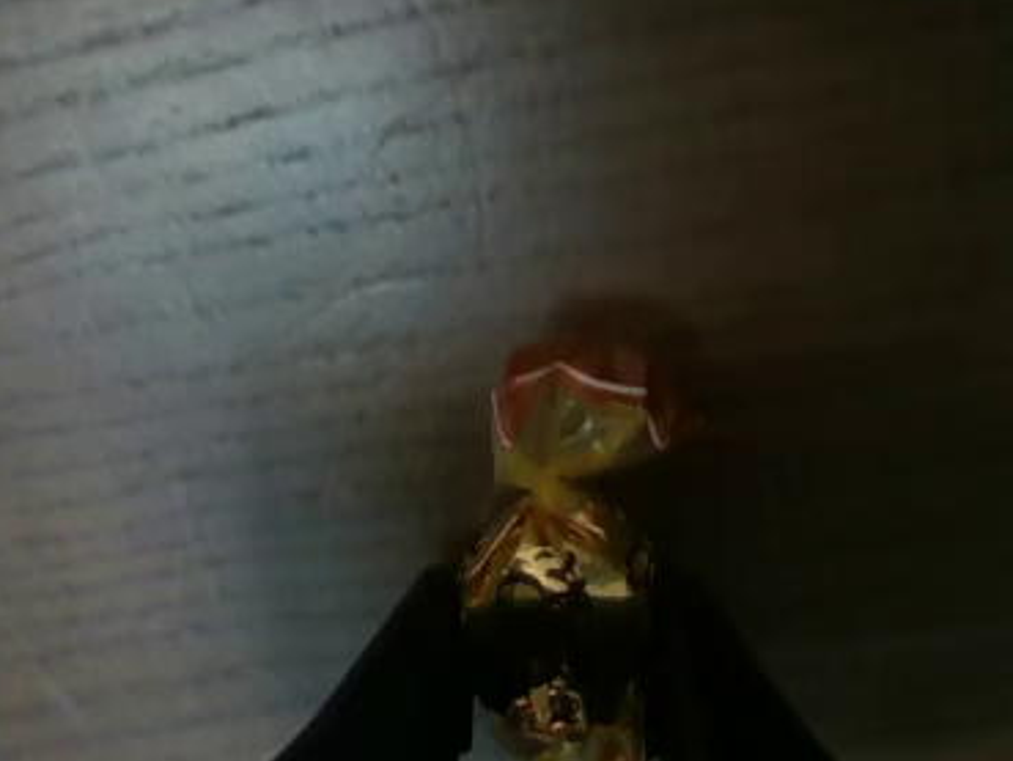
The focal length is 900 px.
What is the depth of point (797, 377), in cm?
9.6
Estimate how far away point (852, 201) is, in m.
0.091
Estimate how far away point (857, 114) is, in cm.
8.9
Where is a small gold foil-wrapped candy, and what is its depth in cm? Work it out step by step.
Location: (561, 564)
Edge pixels: (471, 557), (652, 569)
Span in pixels = √((652 − 471)² + (569 − 557)²) = 181 px
Actual span ≈ 1.7 cm
Distance from the camera = focal length × actual span ÷ span in pixels = 900 × 1.7 ÷ 181 = 8.5 cm
